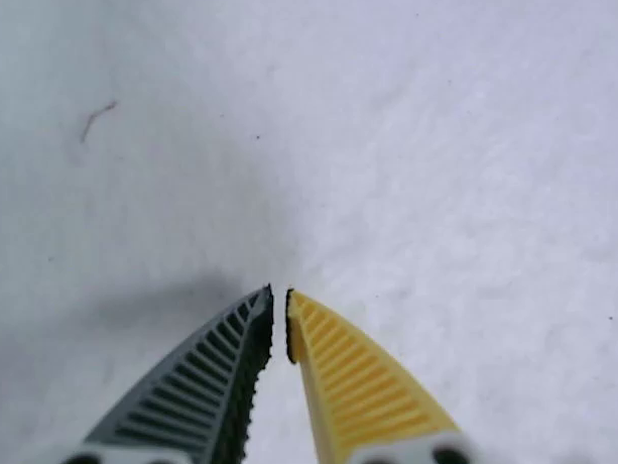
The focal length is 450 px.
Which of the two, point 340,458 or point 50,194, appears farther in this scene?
point 50,194

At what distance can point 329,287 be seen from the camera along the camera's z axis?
14.4cm

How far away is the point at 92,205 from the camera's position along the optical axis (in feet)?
0.44

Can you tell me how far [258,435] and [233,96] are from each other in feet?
0.34

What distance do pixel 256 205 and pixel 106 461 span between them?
0.09 meters

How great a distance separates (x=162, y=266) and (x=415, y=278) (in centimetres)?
8.0

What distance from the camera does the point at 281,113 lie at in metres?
0.15

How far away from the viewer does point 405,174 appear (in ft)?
0.51

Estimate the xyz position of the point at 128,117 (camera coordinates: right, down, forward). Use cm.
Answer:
(-5.5, -3.5, 14.0)

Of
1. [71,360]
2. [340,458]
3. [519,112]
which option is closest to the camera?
[340,458]

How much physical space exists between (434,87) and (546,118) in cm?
4.5

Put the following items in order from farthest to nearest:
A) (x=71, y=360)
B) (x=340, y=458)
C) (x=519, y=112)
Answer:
(x=519, y=112) → (x=71, y=360) → (x=340, y=458)

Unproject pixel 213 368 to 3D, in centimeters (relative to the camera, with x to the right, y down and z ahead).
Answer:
(-2.0, 2.9, 9.6)

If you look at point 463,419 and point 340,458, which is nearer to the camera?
point 340,458

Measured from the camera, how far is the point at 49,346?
12.7 cm

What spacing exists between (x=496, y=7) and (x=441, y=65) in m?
0.03

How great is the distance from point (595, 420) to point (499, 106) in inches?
4.47

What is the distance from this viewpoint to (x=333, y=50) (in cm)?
15.6

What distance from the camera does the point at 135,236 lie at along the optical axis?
5.32 inches

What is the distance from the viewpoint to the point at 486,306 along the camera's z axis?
153 mm

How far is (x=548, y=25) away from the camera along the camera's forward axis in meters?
0.17

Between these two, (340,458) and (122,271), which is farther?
(122,271)

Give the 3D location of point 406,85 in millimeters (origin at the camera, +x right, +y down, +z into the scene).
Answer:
(34, -51, 159)
